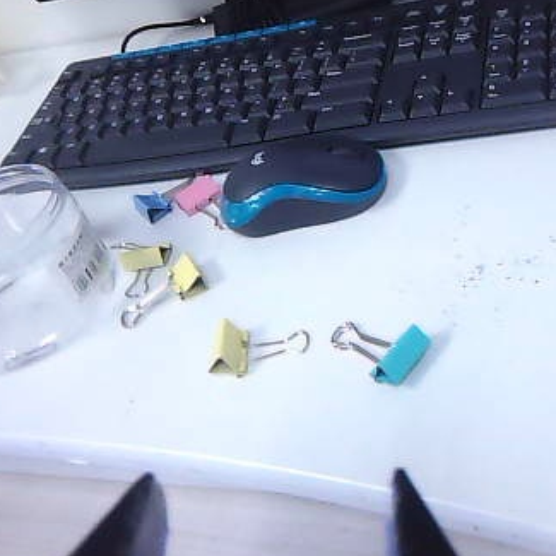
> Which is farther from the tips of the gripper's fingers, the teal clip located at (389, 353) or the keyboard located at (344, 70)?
The keyboard.
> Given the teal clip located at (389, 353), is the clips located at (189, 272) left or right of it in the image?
Left.
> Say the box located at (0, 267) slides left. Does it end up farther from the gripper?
Yep.
